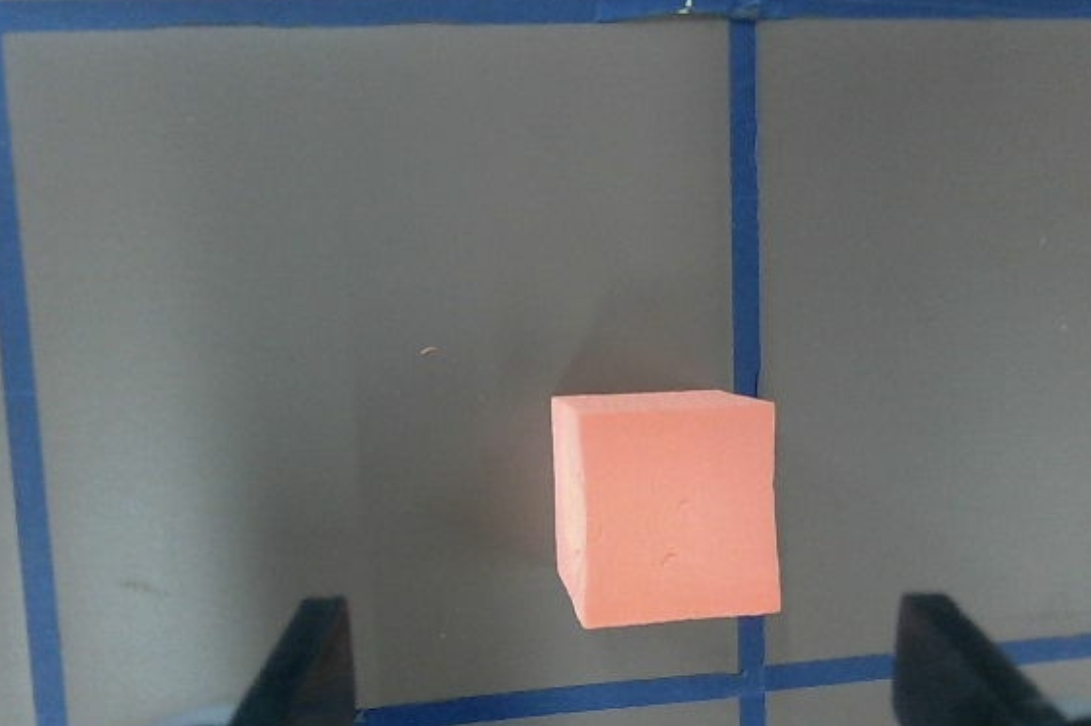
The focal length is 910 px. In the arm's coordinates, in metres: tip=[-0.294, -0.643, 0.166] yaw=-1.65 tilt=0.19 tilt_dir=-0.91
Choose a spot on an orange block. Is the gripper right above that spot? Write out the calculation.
Orange block: pixel (666, 523)
Where the gripper would land: (535, 482)
Offset right in the picture ≈ 0.031 m
Offset up in the picture ≈ -0.003 m
Picture right, in the arm's axes = (cos(yaw), sin(yaw)) = (cos(-1.65), sin(-1.65)) = (-0.079, -0.997)
Picture up, in the arm's axes = (-sin(yaw), cos(yaw)) = (0.997, -0.079)
Move = offset right * picture right + offset up * picture up = 0.031 * (-0.079, -0.997) + (-0.003) * (0.997, -0.079) = (-0.005, -0.031) m
New position = tip + move = (-0.294, -0.643) + (-0.005, -0.031) = (-0.299, -0.674) m
Length of the move = sqrt((-0.005)^2 + (-0.031)^2) = 0.031 m
Lined up (within 0.02 m)? 0.031 >= 0.02, so no
